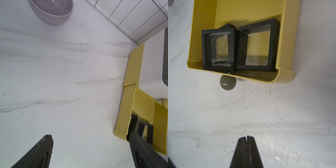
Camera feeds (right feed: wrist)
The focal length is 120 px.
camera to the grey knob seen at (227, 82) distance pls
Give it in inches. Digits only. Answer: 7.5
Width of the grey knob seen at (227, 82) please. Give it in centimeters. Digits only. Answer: 2.8
